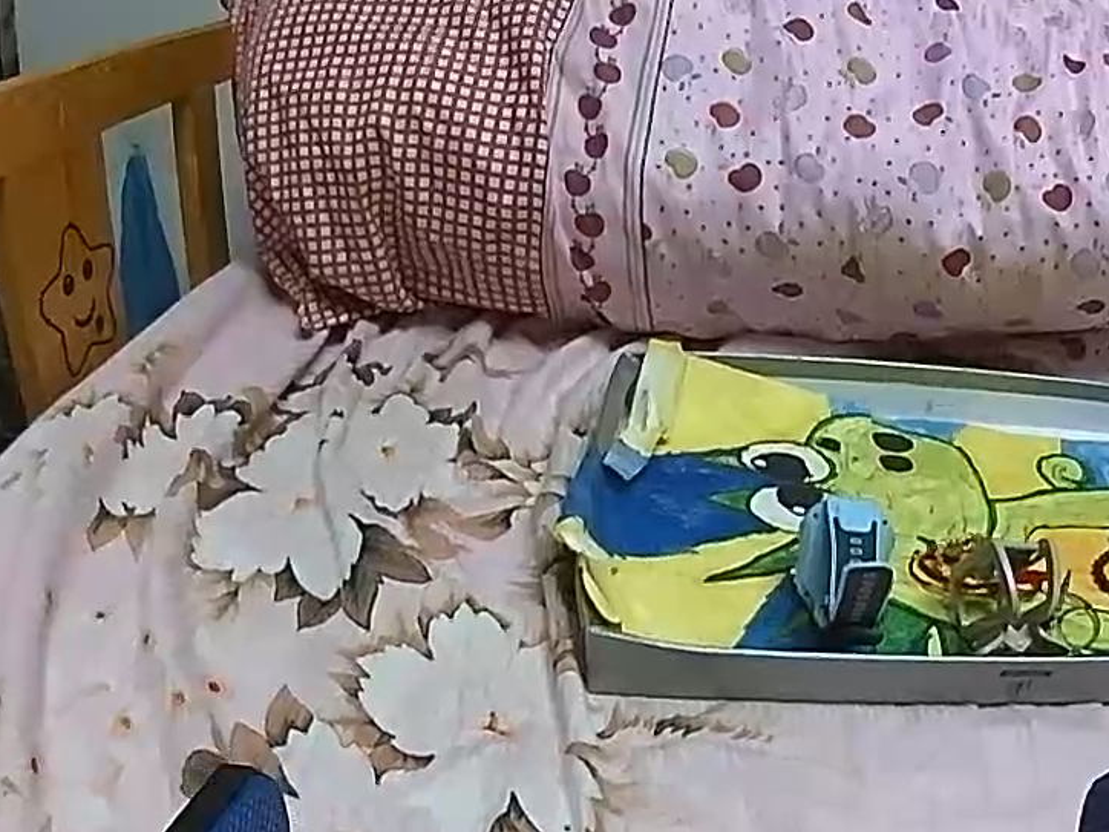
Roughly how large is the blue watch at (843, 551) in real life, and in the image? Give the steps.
Actual span ≈ 6.4 cm
Edge pixels: (843, 498), (843, 645)
Span in the image = 645 - 498 = 147 px
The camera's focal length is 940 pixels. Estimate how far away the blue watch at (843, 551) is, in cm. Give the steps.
Distance from the camera = focal length × actual span / span in the image = 940 × 6.4 / 147 = 40.9 cm
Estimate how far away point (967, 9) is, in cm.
55.4
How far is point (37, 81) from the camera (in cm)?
42.4
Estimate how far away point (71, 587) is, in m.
0.38
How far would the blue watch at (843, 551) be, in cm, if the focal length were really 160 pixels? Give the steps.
Distance from the camera = focal length × actual span / span in the image = 160 × 6.4 / 147 = 7.0 cm
